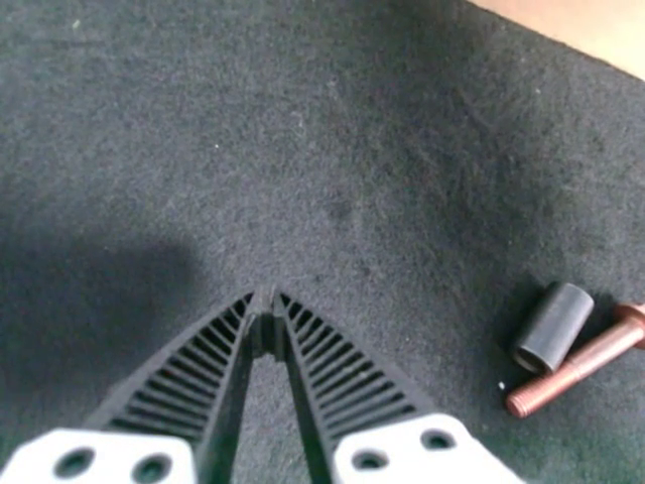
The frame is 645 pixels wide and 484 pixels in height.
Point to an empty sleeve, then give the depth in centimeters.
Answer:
(551, 329), 16.2 centimeters

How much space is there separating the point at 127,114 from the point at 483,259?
136 mm

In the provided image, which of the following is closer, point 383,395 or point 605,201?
point 383,395

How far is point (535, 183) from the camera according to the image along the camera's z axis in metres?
0.187

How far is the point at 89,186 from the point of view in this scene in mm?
143

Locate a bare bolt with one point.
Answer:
(574, 361)

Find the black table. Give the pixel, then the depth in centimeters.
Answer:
(202,121), 15.7 centimeters

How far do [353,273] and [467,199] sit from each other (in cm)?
5.6

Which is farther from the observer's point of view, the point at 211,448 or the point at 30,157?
the point at 30,157

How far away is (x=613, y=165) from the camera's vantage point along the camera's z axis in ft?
0.653

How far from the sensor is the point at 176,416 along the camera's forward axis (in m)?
0.084

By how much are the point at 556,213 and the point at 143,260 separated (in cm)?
15.8

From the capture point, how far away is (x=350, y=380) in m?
0.092

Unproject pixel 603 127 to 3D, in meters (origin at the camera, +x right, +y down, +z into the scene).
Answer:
(0.128, -0.047, 0.202)

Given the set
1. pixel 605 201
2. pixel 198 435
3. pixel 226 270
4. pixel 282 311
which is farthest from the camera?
pixel 605 201

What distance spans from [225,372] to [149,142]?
3.45 inches

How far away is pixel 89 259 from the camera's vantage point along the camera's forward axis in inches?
5.46

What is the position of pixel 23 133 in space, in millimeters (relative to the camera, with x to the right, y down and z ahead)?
(-89, -31, 142)

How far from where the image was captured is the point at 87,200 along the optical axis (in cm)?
14.2

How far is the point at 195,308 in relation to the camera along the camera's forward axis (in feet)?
0.470
